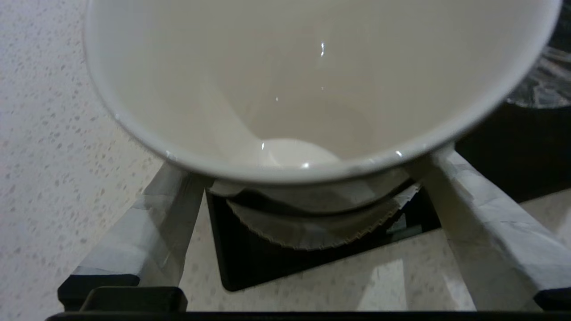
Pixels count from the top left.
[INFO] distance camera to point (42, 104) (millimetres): 209
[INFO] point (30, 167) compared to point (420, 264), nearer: point (420, 264)
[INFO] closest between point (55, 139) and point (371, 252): point (371, 252)
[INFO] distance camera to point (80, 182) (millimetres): 182
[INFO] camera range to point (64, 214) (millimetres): 175
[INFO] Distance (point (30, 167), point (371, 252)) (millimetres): 221
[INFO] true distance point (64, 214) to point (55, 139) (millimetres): 57
